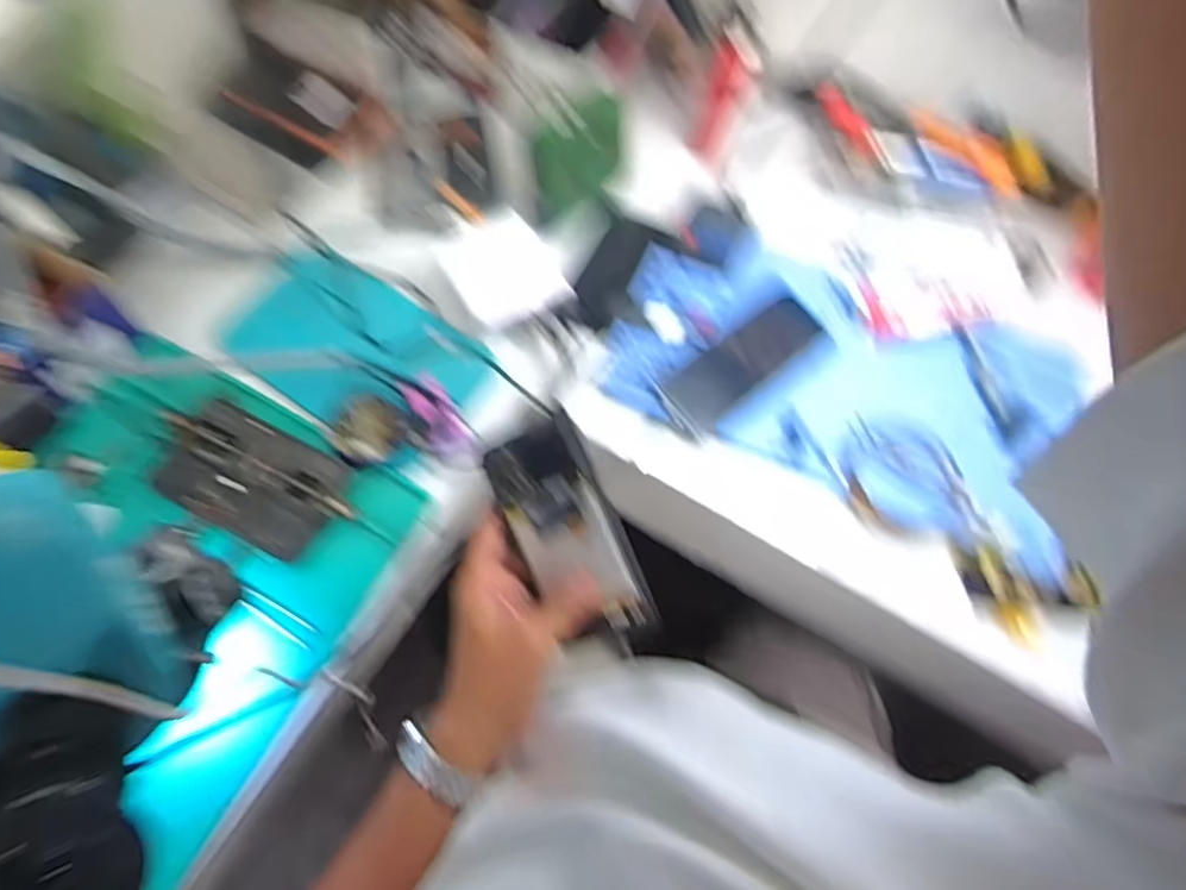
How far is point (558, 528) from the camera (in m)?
0.448
